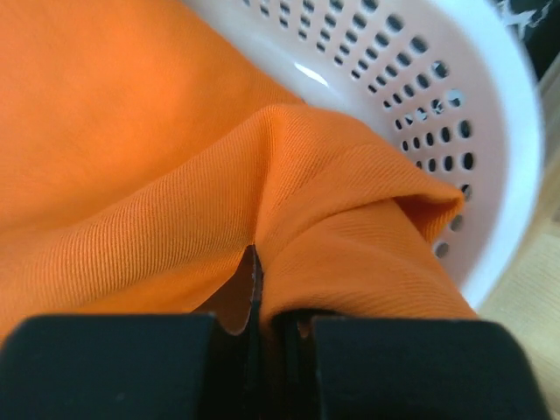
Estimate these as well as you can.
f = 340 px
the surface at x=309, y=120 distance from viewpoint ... 13.4 centimeters
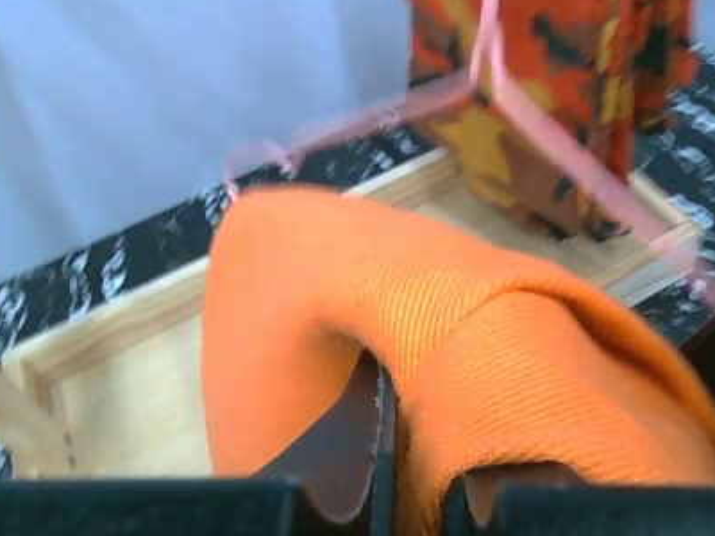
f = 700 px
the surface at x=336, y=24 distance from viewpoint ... 74.7 centimeters
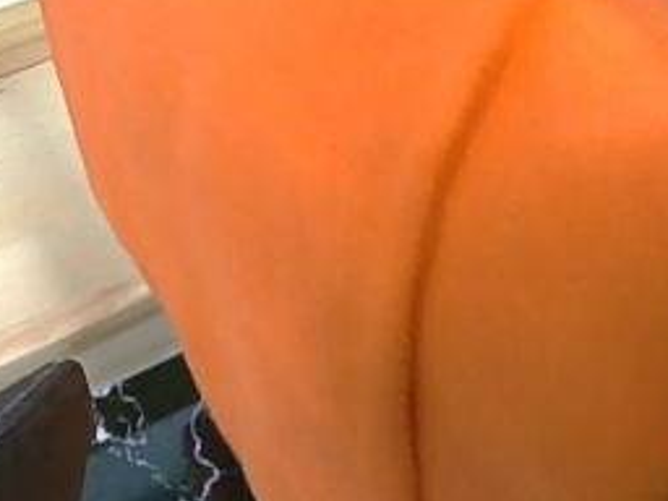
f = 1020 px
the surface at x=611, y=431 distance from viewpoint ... 11.2 centimeters
